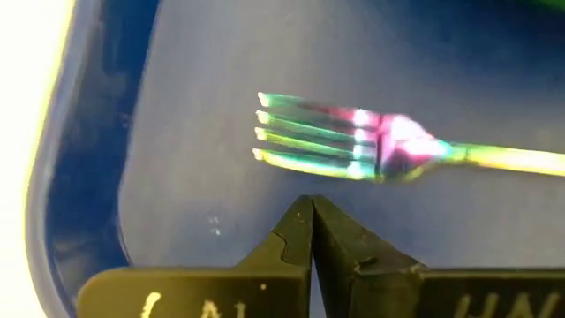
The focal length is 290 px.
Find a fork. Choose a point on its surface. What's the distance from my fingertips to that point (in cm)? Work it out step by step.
Where the fingertips would meet: at (311, 212), depth ~ 11.0 cm
Fork: at (356, 144), depth ~ 10.9 cm
Ahead = object depth - fingertip depth = 10.9 - 11.0 = -0.1 cm
Right of the fingertips ~ 1.7 cm
Down from the fingertips ~ -2.6 cm
Distance = sqrt(ahead**2 + right**2 + down**2) = sqrt((-0.1)**2 + 1.7**2 + (-2.6)**2) = 3.1 cm
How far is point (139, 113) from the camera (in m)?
0.114
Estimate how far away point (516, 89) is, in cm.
10.7
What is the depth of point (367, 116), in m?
0.109
